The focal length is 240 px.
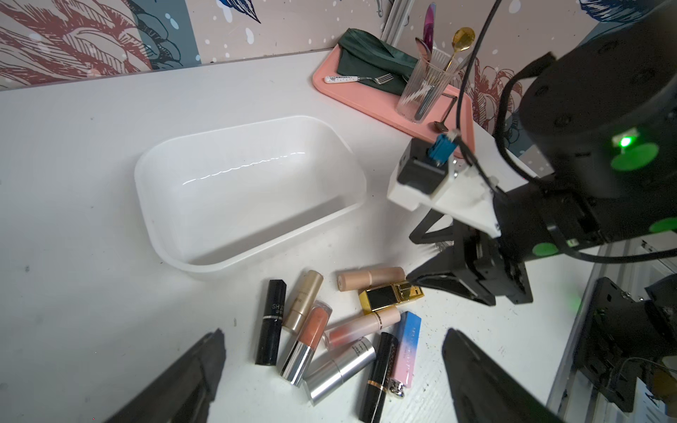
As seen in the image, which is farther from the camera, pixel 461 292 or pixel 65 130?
pixel 65 130

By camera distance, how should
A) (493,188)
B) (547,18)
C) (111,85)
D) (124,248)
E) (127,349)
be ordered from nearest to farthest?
(493,188), (127,349), (124,248), (111,85), (547,18)

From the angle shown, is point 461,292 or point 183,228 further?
point 183,228

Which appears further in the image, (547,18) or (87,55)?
(547,18)

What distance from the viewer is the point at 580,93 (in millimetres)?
116

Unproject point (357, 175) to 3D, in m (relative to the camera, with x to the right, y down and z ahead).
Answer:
(0.030, -0.038, 0.306)

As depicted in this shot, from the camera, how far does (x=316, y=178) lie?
374 mm

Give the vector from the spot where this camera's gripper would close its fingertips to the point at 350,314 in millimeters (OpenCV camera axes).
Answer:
(19, 69, 187)

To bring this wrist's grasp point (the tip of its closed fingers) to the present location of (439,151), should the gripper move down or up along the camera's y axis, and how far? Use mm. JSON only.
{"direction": "up", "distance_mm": 88}

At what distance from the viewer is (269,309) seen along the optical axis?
24.7 centimetres

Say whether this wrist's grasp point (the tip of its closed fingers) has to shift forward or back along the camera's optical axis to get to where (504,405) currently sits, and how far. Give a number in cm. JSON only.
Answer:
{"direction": "back", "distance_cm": 3.2}

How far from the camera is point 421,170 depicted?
176mm

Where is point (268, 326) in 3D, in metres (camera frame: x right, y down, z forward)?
(-0.066, 0.113, 0.239)

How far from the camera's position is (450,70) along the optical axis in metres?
0.454

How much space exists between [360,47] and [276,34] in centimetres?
20.8

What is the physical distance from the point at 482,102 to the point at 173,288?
78.0 centimetres

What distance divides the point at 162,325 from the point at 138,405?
0.214 meters

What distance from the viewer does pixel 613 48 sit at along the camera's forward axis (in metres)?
0.112

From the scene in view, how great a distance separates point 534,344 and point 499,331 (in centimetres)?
5.4

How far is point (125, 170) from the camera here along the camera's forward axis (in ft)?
0.998

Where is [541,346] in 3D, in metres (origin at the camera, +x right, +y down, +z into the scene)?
(0.283, 0.179, 0.324)

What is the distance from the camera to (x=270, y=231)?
308mm

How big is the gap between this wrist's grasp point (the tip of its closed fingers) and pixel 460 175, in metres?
0.156

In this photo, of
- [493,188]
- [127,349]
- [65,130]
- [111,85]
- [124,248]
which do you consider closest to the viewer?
[493,188]

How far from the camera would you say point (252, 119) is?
41.1cm

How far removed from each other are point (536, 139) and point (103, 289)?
14.54 inches

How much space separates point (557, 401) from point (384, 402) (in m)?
0.228
